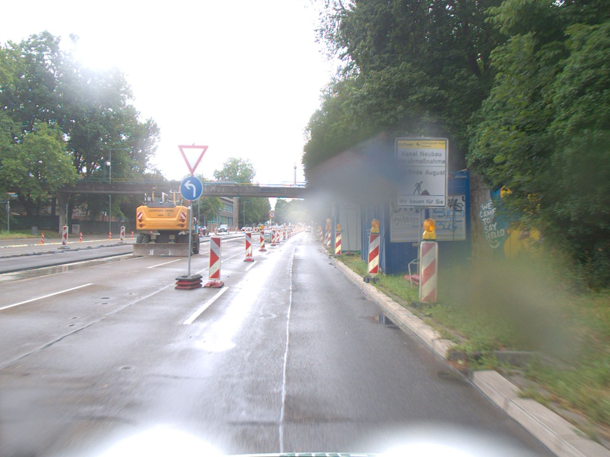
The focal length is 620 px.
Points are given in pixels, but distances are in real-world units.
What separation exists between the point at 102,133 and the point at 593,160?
67.9 m

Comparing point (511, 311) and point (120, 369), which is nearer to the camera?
point (120, 369)

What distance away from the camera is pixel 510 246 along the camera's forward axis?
22.6m

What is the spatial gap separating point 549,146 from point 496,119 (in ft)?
11.4

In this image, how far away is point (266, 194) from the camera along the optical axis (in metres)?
70.7

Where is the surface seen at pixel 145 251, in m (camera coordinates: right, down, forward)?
(-7.89, 1.09, 30.30)

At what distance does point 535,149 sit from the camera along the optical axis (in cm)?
1628

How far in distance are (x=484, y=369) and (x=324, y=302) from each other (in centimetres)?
675

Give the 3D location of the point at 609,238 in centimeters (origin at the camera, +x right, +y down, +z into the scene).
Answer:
(625, 21, 1274)

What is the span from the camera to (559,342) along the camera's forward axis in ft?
24.7

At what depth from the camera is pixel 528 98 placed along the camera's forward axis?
46.6 feet

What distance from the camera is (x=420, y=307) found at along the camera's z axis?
32.8ft

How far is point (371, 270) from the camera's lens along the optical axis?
16426 mm

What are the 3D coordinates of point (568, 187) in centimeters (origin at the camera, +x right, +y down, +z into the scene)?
(565, -83, 1329)

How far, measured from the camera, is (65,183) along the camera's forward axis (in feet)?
231

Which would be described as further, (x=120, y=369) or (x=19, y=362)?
(x=120, y=369)

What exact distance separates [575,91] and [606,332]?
6.56 metres

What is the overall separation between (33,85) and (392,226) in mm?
66274

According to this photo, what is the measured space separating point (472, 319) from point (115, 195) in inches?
2960

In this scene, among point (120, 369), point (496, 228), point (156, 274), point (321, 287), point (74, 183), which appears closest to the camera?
point (120, 369)

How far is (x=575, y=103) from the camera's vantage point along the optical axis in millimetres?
12713

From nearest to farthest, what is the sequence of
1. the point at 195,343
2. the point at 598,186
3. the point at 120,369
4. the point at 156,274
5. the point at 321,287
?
the point at 120,369, the point at 195,343, the point at 598,186, the point at 321,287, the point at 156,274

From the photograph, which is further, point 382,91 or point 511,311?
point 382,91
